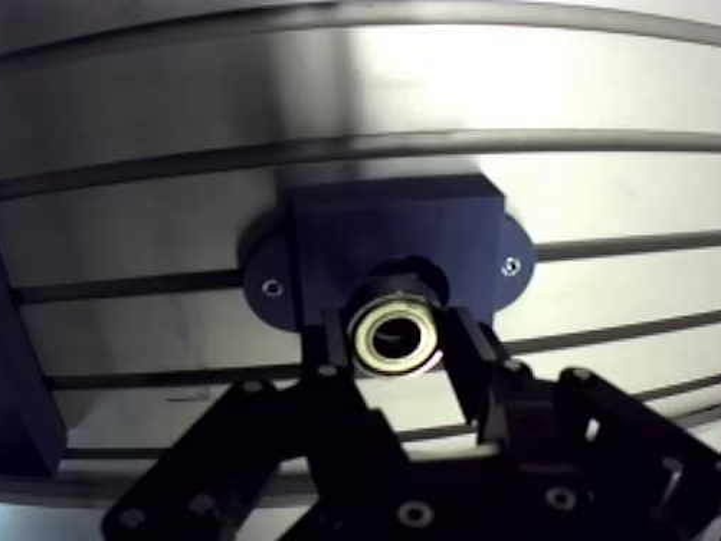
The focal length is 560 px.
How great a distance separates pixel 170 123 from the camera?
0.607ft

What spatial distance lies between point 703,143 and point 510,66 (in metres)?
0.113

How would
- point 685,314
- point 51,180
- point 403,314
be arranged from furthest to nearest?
point 685,314
point 51,180
point 403,314

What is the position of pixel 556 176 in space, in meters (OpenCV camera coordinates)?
(0.081, -0.038, 0.215)

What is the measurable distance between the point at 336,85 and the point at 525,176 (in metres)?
0.084

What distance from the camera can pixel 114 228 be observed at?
0.661ft

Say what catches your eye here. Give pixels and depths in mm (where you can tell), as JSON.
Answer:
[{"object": "dark blue housing", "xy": [311, 238], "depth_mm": 188}, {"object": "shiny ring bearing", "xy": [397, 334]}, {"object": "slotted table", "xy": [412, 88], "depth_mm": 191}]

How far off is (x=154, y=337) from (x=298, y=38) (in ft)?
0.455

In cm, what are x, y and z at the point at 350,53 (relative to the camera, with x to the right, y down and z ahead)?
(-0.2, -7.5, 18.3)

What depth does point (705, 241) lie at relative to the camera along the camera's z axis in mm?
246

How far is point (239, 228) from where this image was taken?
0.686 feet

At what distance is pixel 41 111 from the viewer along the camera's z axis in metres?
0.175

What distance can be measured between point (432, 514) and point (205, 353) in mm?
172

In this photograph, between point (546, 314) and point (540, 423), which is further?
point (546, 314)

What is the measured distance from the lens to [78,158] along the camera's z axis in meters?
0.186

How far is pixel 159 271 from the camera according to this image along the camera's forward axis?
0.213 m

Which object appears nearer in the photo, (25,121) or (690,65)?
(25,121)

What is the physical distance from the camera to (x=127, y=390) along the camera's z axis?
0.789 ft
